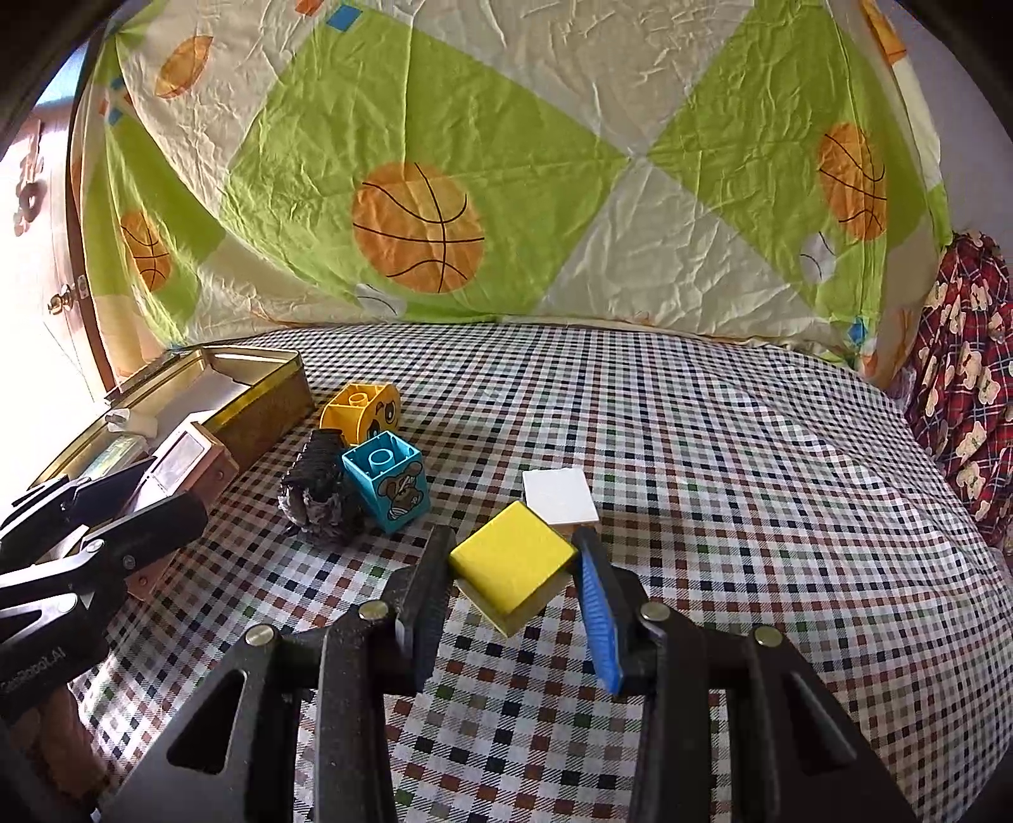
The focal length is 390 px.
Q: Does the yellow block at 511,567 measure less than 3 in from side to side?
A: Yes
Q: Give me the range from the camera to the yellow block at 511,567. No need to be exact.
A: 4 in
